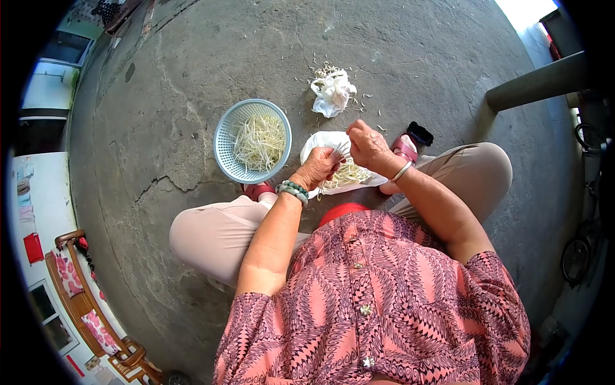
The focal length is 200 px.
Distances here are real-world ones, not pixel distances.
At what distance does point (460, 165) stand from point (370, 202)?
0.409m

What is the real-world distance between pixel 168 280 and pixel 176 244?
3.424 feet

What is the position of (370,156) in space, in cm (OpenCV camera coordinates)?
(11.0, -6.4, 37.4)

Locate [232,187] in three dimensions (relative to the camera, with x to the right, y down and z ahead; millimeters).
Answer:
(-340, -4, 776)

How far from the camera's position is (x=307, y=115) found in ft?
2.273

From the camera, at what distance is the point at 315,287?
0.219 meters

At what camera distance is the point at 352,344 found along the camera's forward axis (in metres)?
0.154

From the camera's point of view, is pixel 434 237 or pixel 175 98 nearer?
pixel 434 237

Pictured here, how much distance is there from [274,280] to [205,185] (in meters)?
0.669

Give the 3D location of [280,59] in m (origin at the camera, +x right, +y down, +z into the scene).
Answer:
(-0.140, -0.535, 0.686)

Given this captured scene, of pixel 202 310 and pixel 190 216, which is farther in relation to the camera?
pixel 202 310

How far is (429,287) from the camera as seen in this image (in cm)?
17.6

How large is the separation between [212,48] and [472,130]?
134.0 centimetres

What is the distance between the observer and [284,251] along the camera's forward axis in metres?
0.347

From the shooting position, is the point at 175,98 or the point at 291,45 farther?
the point at 175,98

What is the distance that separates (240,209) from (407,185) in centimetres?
37.7

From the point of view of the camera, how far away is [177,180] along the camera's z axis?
2.670 ft

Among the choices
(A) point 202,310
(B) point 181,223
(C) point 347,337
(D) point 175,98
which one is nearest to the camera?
(C) point 347,337

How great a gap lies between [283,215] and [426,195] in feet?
0.880

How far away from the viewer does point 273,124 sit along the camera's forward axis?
678mm

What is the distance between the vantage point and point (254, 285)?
0.896 feet

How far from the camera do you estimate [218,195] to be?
792 mm

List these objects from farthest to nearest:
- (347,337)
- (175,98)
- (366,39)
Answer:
(175,98) → (366,39) → (347,337)
